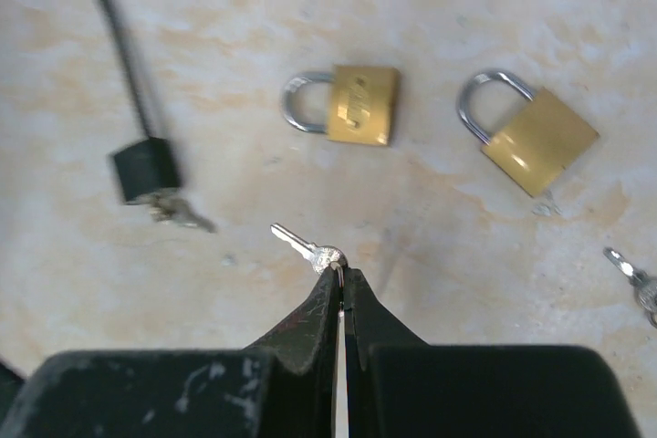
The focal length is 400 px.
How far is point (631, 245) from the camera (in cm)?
17.2
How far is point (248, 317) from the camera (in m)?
0.231
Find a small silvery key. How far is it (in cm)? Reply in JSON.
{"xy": [655, 292], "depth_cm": 17.0}
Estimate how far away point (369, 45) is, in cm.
19.7
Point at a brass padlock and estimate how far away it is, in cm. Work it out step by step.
Location: (545, 137)
Opposite edges: (471, 78), (567, 166)
Apparent size = √((567 - 471)² + (166 - 78)²) = 130 px
Real size ≈ 5.9 cm
Distance from the camera = focal length · real size / apparent size = 400 · 5.9 / 130 = 18.2 cm
